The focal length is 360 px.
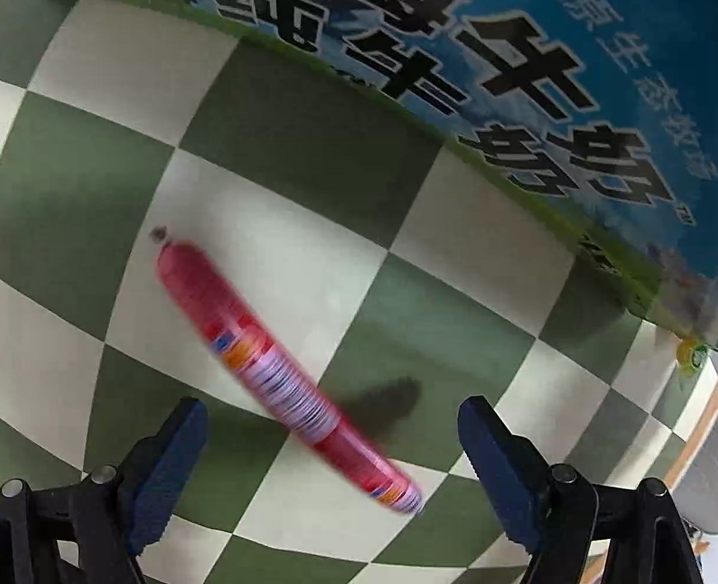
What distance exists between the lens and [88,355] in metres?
0.098

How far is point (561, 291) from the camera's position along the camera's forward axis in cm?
13.0

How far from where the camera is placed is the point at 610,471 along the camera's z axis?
0.588ft

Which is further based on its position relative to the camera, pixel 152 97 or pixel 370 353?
pixel 370 353

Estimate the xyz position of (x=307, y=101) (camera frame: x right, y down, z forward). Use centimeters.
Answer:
(-1.4, -5.7, 9.6)

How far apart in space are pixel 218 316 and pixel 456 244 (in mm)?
79

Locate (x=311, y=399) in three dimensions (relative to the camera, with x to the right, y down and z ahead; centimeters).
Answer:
(-1.5, 3.5, 11.4)

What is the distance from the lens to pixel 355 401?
122 millimetres

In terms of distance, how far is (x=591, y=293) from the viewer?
13.4 cm

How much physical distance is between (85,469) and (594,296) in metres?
0.233

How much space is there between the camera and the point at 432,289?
118mm

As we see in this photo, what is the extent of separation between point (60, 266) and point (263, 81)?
89 millimetres

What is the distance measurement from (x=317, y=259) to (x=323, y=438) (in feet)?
0.199

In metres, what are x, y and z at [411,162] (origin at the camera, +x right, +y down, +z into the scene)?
(0.017, -0.040, 0.107)

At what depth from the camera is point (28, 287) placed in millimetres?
87

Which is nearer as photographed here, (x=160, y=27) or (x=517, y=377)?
(x=160, y=27)

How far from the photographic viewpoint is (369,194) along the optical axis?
107 millimetres

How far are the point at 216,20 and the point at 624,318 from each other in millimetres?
207

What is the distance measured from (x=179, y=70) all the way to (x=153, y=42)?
16mm

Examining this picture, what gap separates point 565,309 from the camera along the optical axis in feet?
0.436
